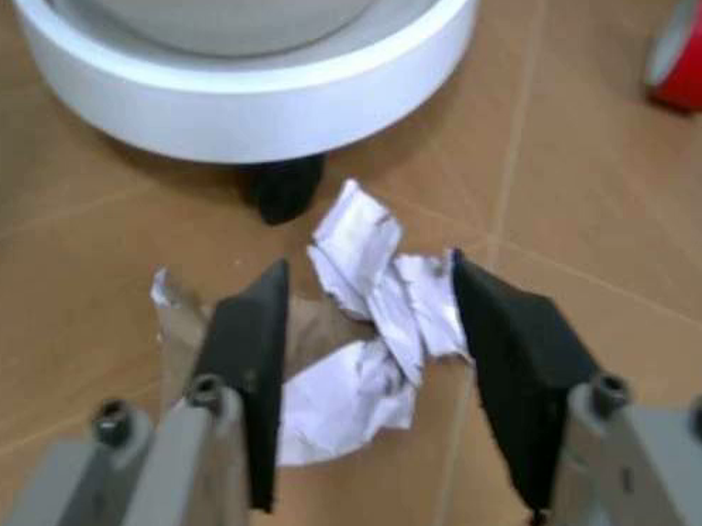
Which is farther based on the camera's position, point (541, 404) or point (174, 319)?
point (174, 319)

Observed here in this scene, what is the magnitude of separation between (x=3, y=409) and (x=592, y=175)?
18.61 inches

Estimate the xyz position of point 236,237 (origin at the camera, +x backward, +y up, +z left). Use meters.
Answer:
(-0.352, 0.014, 0.089)

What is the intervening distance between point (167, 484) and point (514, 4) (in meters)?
0.576

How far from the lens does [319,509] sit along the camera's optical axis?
10.33 inches

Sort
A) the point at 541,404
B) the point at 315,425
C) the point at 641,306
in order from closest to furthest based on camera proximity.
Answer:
1. the point at 541,404
2. the point at 315,425
3. the point at 641,306

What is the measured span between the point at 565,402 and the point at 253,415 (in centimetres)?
6.2

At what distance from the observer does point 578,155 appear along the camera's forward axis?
1.400 ft

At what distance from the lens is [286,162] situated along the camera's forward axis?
341 mm

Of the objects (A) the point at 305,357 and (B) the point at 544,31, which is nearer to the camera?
(A) the point at 305,357

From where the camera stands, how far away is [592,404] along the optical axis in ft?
0.286

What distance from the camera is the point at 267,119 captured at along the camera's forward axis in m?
0.290

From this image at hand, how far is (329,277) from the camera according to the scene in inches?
12.31

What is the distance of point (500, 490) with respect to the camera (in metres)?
0.278

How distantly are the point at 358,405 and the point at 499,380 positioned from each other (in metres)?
0.174

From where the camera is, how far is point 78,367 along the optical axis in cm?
29.1

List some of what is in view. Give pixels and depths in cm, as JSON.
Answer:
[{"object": "wad", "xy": [365, 336], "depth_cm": 31.7}]

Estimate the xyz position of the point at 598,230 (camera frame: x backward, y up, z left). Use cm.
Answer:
(-38.6, 1.9, -20.1)
